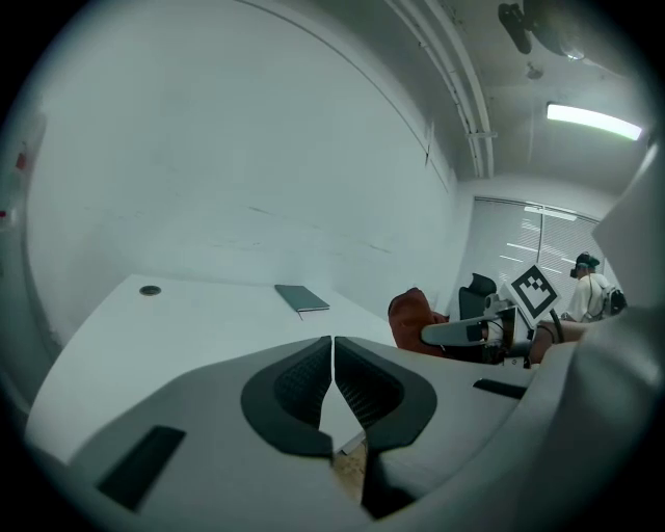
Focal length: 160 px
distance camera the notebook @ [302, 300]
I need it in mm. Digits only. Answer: 612
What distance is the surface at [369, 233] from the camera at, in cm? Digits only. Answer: 104.2
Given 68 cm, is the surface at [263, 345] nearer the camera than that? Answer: yes
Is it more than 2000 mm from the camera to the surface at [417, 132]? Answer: no
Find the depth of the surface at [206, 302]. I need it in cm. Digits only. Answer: 39.8
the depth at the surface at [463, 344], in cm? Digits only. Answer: 14.8
